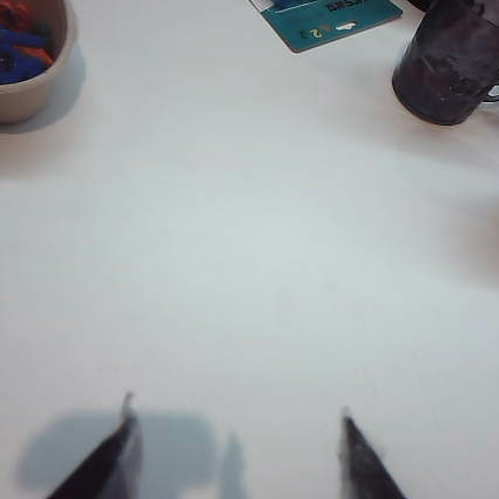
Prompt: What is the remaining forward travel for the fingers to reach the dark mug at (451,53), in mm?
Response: 327

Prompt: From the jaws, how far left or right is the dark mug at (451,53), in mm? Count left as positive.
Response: -119

